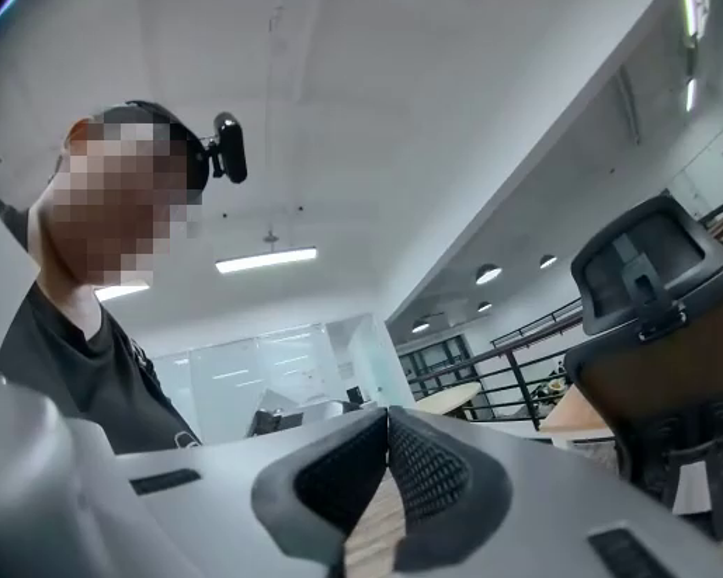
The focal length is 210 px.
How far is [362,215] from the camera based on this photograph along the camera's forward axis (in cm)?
355.4

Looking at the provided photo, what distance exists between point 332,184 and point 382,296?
7.036 ft

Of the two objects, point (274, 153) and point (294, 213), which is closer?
point (274, 153)

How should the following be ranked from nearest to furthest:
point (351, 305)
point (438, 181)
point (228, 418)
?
point (438, 181), point (228, 418), point (351, 305)

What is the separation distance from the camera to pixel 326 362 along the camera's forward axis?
11.153 ft

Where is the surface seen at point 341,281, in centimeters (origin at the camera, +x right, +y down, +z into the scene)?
(-39.5, -15.5, 425.8)

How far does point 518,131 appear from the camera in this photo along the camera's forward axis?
4.085 ft

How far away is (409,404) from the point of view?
3215 mm

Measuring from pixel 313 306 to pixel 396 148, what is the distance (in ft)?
9.572

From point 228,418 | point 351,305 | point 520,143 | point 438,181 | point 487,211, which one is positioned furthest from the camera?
point 351,305

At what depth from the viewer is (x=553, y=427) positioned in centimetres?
41.8

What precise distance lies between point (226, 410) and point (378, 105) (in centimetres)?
471.6

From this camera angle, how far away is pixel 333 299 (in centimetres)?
402.1

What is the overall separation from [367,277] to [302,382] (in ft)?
7.727

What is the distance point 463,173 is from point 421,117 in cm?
112.4

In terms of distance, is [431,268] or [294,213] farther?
[294,213]

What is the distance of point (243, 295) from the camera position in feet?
12.533

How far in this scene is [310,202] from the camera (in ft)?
10.284

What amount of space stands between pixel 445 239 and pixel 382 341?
2209mm

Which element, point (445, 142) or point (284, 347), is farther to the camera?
point (284, 347)

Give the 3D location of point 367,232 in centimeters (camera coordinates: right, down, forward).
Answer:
(9.3, -105.9, 390.1)

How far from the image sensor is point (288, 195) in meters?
2.927

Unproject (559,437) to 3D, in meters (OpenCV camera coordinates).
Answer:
(0.599, 0.456, 0.395)
